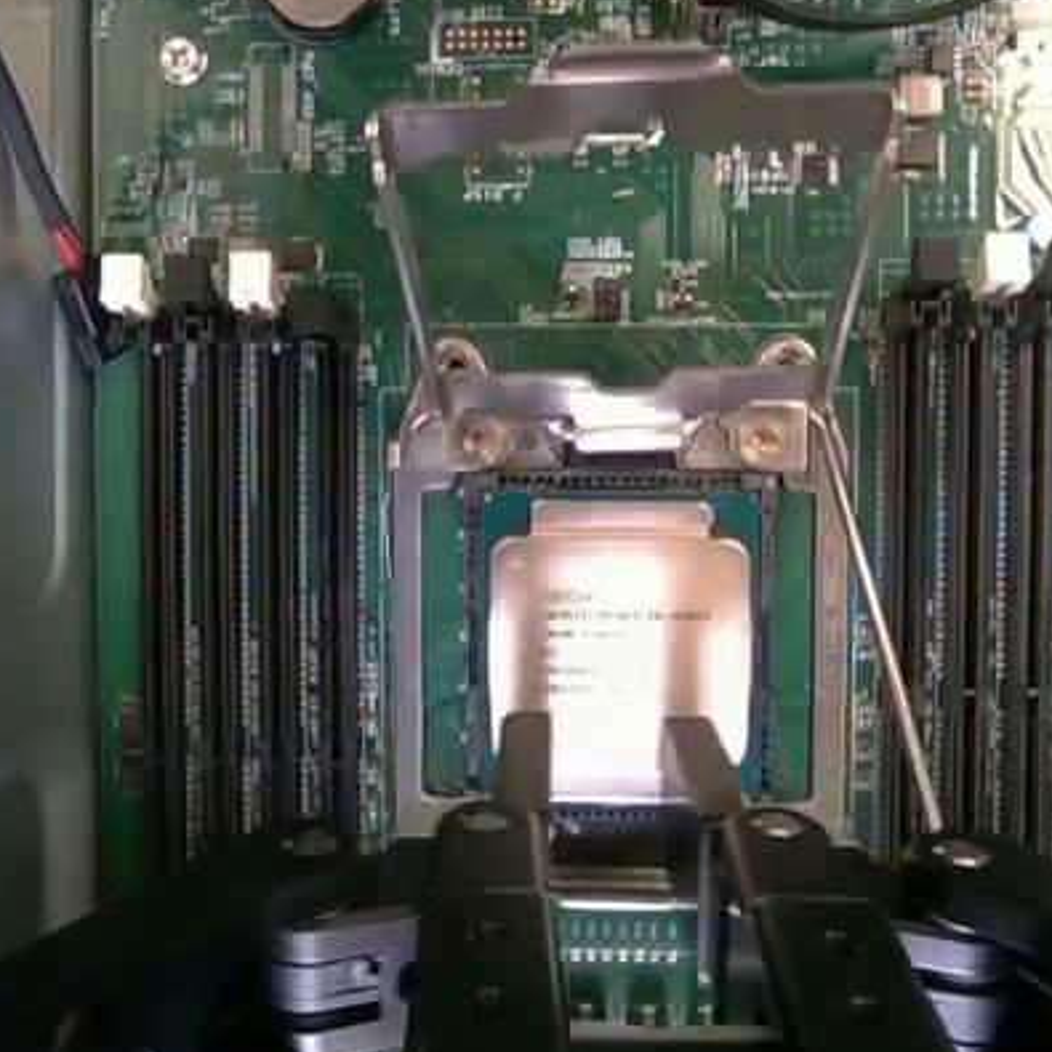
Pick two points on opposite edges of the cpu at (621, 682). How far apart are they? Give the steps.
True size ≈ 5.0 cm
Edges: (621, 502), (621, 802)
Apparent size = 802 - 502 = 300 px
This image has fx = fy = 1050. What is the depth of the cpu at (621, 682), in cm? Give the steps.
Distance from the camera = focal length · true size / apparent size = 1050 · 5.0 / 300 = 17.5 cm
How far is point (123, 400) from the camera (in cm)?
18.1
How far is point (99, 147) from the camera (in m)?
0.18
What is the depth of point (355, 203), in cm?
18.0
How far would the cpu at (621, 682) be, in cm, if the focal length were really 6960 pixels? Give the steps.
Distance from the camera = focal length · true size / apparent size = 6960 · 5.0 / 300 = 116.0 cm
